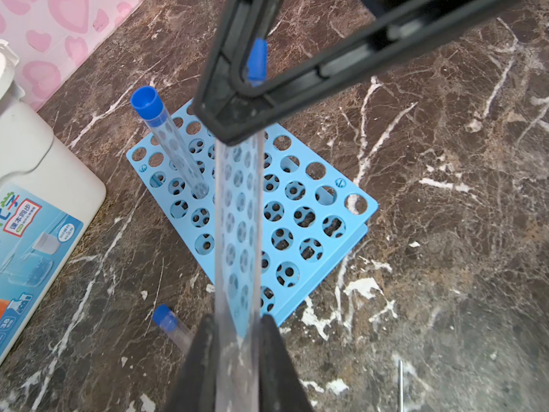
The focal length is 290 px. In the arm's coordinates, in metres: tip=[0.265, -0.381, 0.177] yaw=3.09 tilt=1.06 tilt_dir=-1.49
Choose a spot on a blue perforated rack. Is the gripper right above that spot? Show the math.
Blue perforated rack: at (313, 229)
Where the gripper would land: (234, 332)
Gap right in the image: about 0.035 m
Gap up in the image: about 0.070 m
Image right, in the arm's axes = (cos(yaw), sin(yaw)) = (cos(3.09), sin(3.09)) = (-0.999, 0.052)
Image up, in the arm's axes = (-sin(yaw), cos(yaw)) = (-0.052, -0.999)
Move = gap right * image right + gap up * image up = 0.035 * (-0.999, 0.052) + 0.070 * (-0.052, -0.999) = (-0.039, -0.068) m
Goal = tip + move = (0.265, -0.381) + (-0.039, -0.068) = (0.226, -0.449) m
Distance to move = sqrt((-0.039)^2 + (-0.068)^2) = 0.078 m
Lined up (within 0.02 m)? 0.078 >= 0.02, so no
